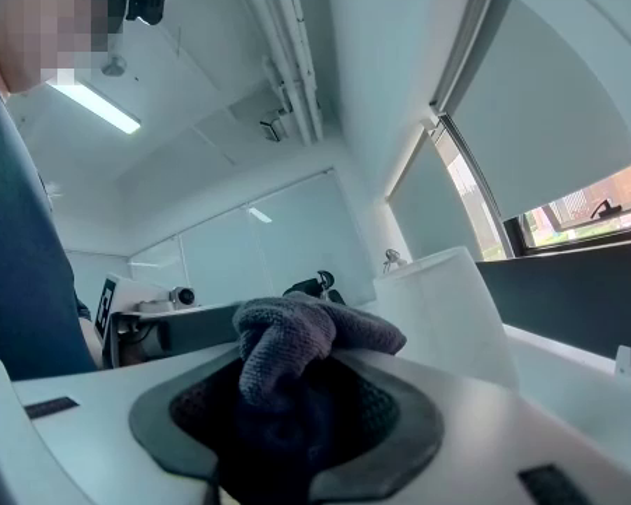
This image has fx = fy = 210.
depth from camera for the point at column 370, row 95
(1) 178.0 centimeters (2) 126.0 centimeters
(2)
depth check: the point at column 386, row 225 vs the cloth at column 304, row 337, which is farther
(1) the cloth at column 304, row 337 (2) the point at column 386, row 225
(2)
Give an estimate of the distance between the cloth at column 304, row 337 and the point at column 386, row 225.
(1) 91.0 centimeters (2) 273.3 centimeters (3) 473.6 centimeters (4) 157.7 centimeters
(2)
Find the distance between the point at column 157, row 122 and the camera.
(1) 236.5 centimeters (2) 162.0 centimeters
(1)
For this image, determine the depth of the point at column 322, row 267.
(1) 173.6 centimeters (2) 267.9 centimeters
(2)
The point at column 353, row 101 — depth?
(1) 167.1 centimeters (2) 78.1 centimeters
(1)
